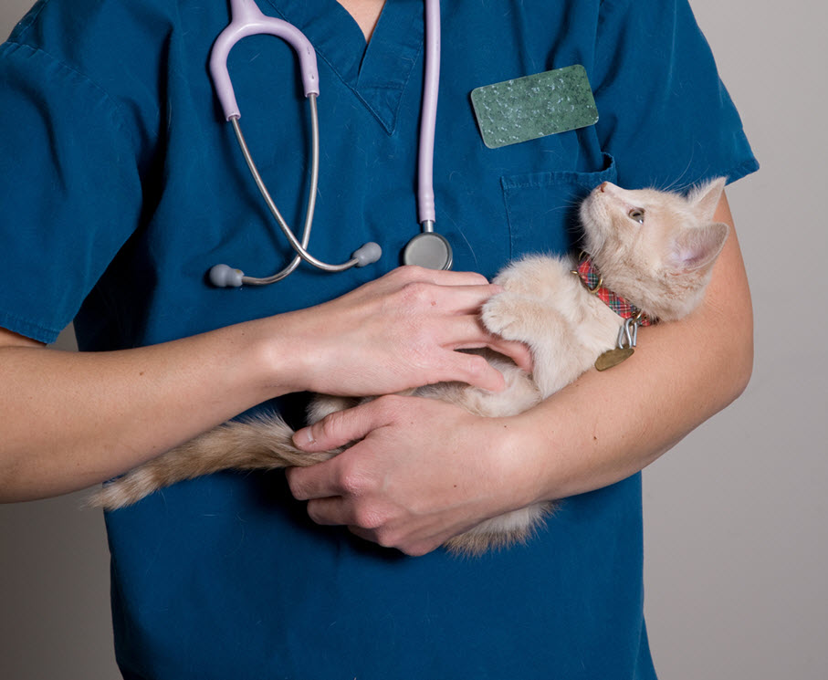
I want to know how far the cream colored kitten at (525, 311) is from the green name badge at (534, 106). They're about 124 mm apart.
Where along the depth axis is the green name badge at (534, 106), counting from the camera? Roughly 685 mm.
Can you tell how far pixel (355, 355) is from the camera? Depth: 614 mm.
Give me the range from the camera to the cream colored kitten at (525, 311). 681 mm, roughly.
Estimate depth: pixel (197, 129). Somewhere near 642 mm.
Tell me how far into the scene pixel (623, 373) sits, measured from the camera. About 667 mm from the camera.
